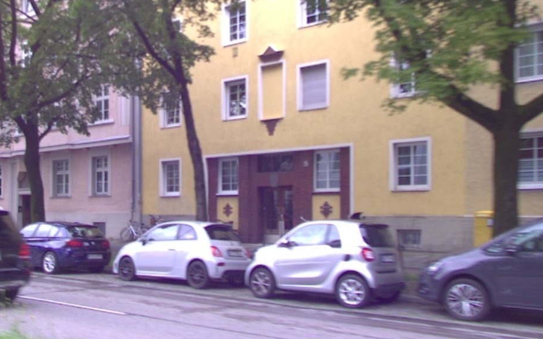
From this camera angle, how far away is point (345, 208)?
21.4 meters

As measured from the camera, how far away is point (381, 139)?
20.7 metres

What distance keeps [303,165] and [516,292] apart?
45.9 feet

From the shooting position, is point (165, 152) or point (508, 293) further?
point (165, 152)

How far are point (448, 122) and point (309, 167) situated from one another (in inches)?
206

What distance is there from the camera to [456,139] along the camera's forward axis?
63.4 ft

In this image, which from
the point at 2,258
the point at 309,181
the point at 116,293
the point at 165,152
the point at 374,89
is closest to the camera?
the point at 2,258

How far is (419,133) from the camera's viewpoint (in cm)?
1993

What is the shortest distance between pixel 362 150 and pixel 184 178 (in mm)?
8403

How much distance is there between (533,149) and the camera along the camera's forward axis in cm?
1855

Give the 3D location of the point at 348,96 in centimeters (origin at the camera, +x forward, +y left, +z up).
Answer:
(2150, -266, 251)

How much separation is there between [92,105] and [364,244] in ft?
56.4

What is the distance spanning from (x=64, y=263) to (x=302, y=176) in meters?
14.6

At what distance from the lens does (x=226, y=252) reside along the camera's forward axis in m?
12.7

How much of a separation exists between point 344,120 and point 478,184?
16.5 ft

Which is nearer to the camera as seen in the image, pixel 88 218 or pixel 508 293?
pixel 508 293

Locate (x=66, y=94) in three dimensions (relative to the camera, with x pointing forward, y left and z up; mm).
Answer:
(21221, 7601, 2726)

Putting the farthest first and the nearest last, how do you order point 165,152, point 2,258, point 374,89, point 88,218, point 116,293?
1. point 88,218
2. point 165,152
3. point 374,89
4. point 116,293
5. point 2,258

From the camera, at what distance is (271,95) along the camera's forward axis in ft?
77.1

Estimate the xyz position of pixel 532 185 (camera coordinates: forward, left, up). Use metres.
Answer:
(18.22, -7.54, -0.48)

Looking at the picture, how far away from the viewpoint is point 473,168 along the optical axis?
18959mm

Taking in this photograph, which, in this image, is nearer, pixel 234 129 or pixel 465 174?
pixel 465 174

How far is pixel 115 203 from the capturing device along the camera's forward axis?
2822 cm
